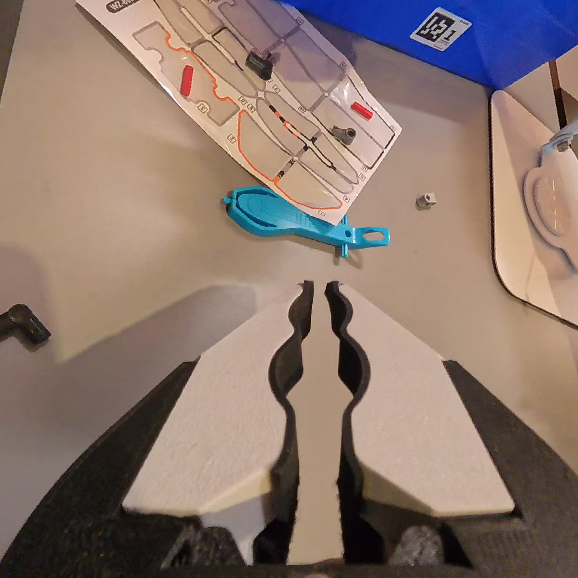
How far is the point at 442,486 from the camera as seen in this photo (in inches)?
2.44

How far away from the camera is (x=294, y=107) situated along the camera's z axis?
0.883ft

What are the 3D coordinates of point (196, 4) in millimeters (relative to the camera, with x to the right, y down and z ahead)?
(-51, -161, 253)

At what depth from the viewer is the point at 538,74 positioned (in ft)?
1.553

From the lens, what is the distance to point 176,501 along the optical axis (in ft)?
0.207

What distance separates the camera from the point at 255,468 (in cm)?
6.7

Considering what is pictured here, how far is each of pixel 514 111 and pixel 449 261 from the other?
0.733 feet

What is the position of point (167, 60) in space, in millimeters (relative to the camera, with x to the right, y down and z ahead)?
(-62, -119, 231)

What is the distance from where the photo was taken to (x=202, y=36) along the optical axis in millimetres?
248

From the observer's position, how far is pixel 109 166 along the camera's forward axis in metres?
0.201

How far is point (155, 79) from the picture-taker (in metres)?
0.227

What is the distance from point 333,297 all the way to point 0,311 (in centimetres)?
12.9

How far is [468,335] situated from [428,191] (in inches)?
4.60

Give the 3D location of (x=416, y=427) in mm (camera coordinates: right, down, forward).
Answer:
(25, 28, 74)

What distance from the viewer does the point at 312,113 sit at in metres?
0.274
